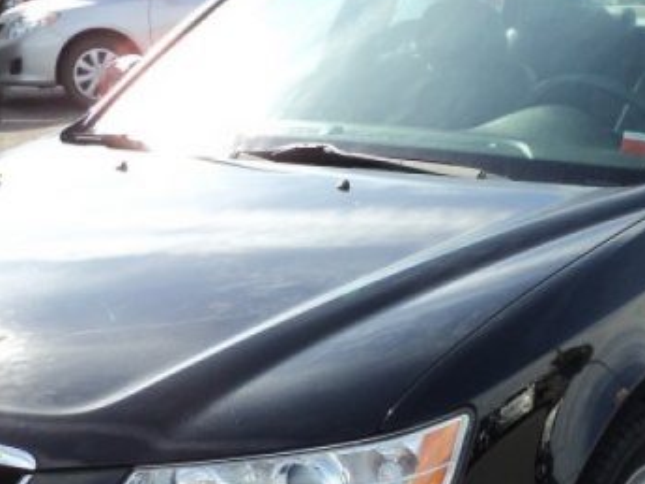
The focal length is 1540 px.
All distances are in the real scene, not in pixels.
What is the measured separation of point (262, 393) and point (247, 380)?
0.05 m

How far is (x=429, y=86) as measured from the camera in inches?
152

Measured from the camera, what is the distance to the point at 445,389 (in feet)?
8.33

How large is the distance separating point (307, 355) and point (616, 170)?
1.15 metres

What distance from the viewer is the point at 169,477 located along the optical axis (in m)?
2.42

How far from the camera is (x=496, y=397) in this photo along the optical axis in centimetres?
259

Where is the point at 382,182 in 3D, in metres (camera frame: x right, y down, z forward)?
(0.14, -0.13, 3.51)

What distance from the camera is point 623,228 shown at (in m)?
3.16

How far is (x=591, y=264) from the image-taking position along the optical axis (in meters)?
2.99

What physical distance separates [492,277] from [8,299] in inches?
36.0

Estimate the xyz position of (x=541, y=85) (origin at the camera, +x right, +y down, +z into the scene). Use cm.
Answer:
(53, -38, 374)

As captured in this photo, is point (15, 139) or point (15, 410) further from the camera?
point (15, 139)

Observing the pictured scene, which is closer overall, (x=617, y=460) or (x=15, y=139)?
(x=617, y=460)

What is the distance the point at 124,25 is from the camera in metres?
14.0

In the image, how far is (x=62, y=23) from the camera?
1393 cm

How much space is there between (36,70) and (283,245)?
11.2m

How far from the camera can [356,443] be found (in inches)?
95.7

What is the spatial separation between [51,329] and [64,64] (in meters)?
11.5

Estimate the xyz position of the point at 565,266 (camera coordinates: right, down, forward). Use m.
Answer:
(0.47, 0.05, 2.95)

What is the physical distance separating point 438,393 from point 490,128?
4.30 feet
